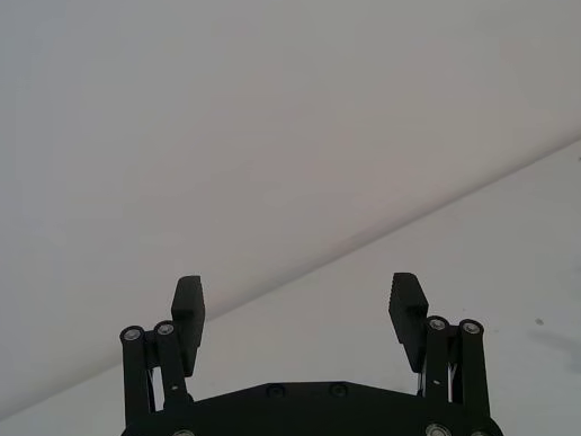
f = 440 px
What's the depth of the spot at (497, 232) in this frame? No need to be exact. About 0.46 meters.
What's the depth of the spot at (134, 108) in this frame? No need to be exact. About 0.36 meters.
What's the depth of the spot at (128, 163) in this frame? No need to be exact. About 0.37 meters.
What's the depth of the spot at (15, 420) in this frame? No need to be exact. About 0.35 meters.
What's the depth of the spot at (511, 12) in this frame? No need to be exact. About 0.50 meters.
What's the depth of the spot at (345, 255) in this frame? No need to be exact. About 0.52 meters.
